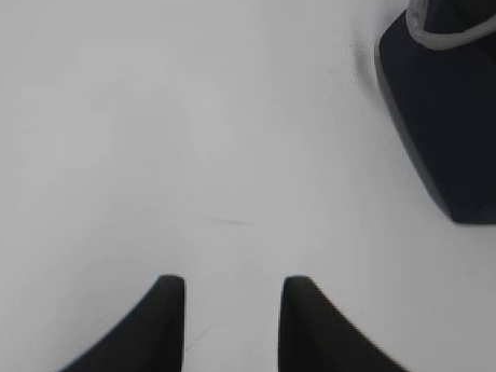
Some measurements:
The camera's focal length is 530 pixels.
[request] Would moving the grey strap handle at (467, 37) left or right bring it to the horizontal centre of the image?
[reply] left
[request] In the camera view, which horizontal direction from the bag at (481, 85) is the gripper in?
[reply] left
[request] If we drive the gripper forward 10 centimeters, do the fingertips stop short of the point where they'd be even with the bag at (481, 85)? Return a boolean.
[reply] true
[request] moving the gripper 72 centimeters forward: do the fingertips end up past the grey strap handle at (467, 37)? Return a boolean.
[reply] true
